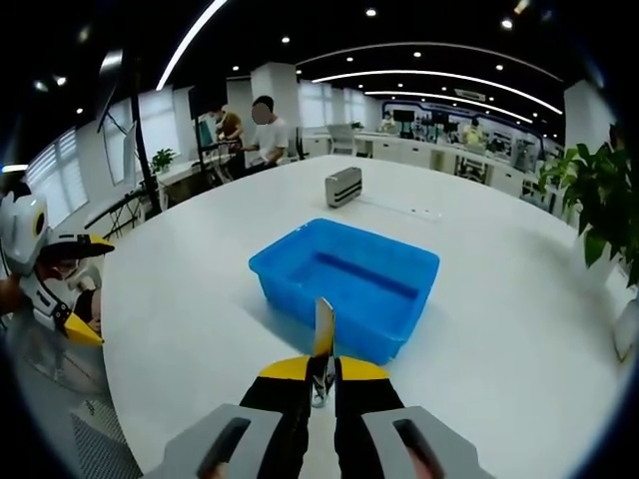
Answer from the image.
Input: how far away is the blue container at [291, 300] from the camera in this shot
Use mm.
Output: roughly 195 mm
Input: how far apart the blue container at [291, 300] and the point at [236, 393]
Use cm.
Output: roughly 10 cm
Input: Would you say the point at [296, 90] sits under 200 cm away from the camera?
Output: no
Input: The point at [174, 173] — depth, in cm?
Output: roughly 165 cm
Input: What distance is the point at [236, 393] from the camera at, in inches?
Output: roughly 6 in
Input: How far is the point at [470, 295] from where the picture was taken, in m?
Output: roughly 0.21 m
